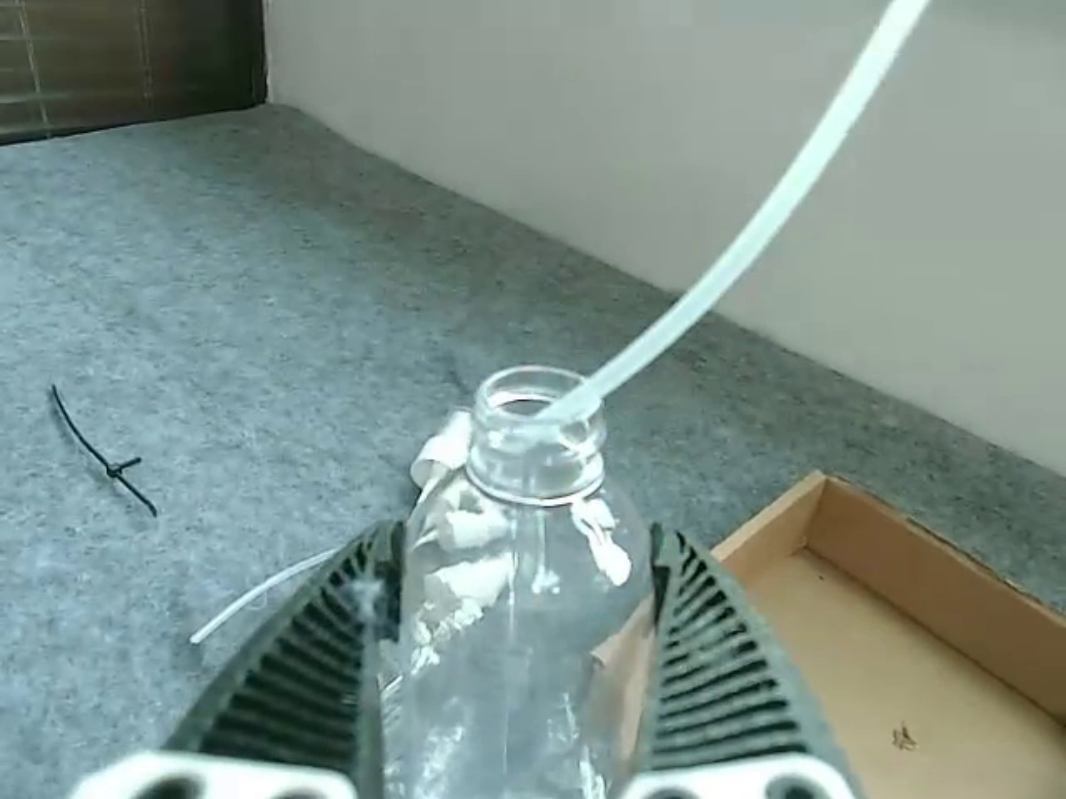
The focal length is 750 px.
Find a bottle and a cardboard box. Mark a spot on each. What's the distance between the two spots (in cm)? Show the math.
Bottle: pixel (527, 570), depth ≈ 10.8 cm
Cardboard box: pixel (935, 666), depth ≈ 29.9 cm
Gap in the image plane ≈ 17.6 cm
Depth gap = 29.9 - 10.8 = 19.1 cm
Straight-line distance = √(gap in the image plane² + depth gap²) = √(17.6² + 19.1²) = 26.0 cm
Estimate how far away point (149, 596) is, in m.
0.27
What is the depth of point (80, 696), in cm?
24.1
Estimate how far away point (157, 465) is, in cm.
32.7
